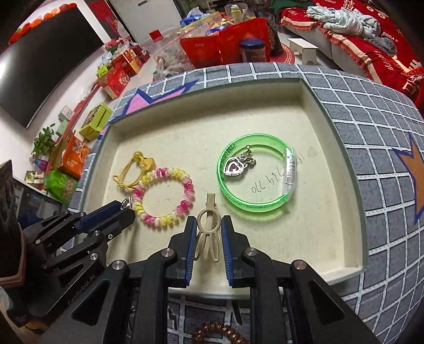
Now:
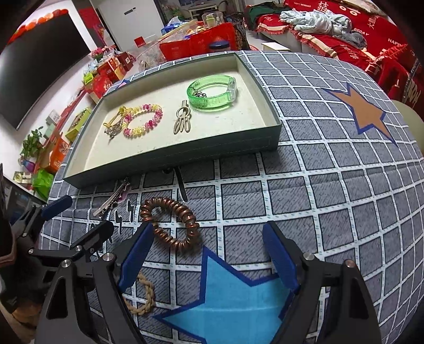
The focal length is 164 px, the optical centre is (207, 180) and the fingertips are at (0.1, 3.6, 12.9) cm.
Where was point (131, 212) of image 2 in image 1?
[173, 321]
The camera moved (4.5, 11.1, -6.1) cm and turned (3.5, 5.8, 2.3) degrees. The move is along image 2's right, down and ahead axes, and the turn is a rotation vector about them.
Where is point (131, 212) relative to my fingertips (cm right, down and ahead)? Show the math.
In image 1: (173, 321)
Lens distortion: too large to triangulate
Depth by eye ≈ 16.1 cm
Right of the camera ≈ -8.3 cm
Down from the camera ≈ 3.4 cm
Offset = (right, down, depth) - fingertips = (-8.3, 3.4, 16.1) - (0.1, 3.6, 12.9) = (-8.4, -0.2, 3.2) cm
Between the fingers? no
